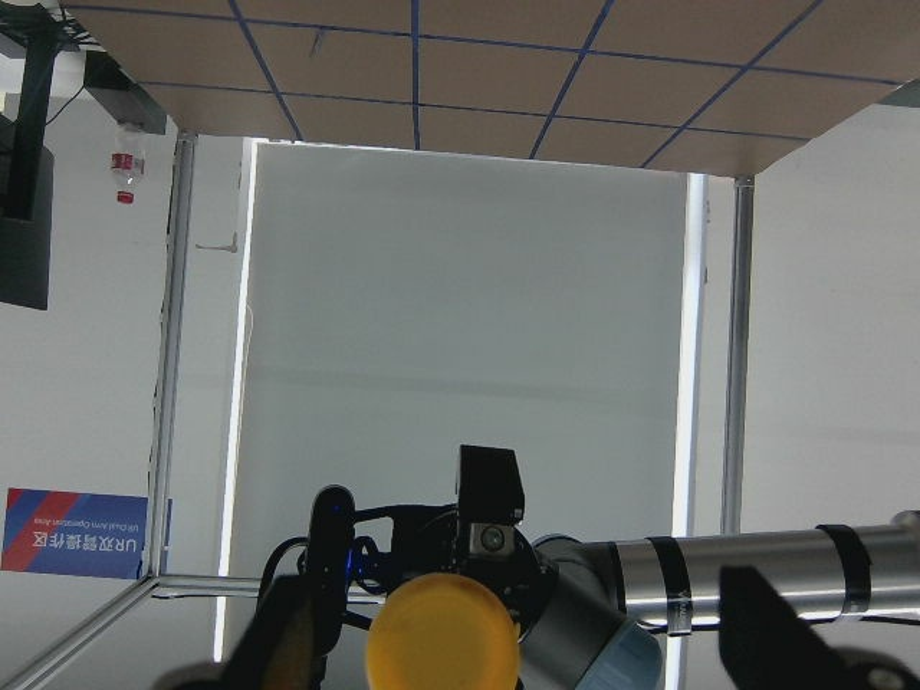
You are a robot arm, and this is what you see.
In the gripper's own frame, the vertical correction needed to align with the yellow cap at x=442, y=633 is 24 mm down.
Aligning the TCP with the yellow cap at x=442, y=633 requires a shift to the left.
